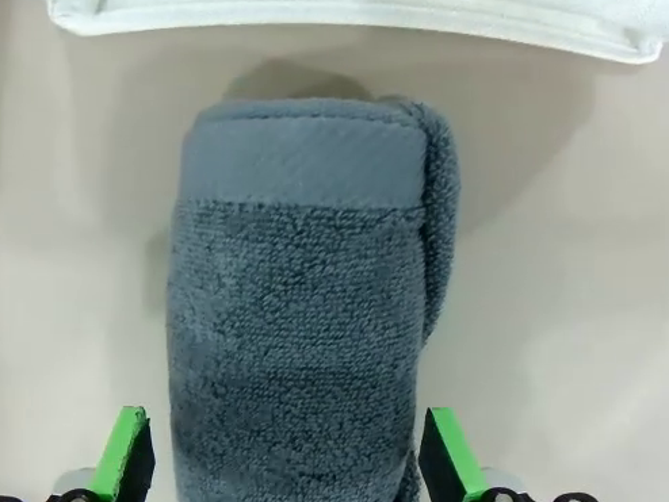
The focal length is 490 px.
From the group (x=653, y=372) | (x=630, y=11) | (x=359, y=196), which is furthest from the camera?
(x=653, y=372)

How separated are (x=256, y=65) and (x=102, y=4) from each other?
68 mm

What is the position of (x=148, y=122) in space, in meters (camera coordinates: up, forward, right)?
(0.049, 0.172, -0.070)

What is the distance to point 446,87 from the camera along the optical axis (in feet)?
0.583

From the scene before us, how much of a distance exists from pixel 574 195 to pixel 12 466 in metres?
0.300

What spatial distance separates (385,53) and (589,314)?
144 millimetres

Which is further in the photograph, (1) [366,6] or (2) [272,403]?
(1) [366,6]

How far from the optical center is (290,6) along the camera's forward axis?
0.168m

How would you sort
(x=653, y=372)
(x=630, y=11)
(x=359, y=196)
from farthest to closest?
1. (x=653, y=372)
2. (x=630, y=11)
3. (x=359, y=196)

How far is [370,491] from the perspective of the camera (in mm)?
133

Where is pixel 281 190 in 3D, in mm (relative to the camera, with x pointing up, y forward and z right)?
(14, 112, -12)

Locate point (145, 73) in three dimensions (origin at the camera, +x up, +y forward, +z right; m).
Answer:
(0.068, 0.169, -0.071)

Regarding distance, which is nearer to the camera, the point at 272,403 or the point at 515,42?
the point at 272,403

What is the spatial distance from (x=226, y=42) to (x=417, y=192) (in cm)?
10.1

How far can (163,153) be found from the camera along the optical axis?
175mm

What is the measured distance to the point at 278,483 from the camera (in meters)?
0.127

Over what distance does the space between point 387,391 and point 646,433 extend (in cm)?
19.4

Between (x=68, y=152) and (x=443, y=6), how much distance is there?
15.8cm

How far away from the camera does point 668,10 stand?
0.437 feet

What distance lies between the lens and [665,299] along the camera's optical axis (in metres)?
0.203

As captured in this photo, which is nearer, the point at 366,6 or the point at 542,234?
the point at 366,6

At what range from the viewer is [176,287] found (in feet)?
0.417

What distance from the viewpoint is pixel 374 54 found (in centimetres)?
17.4
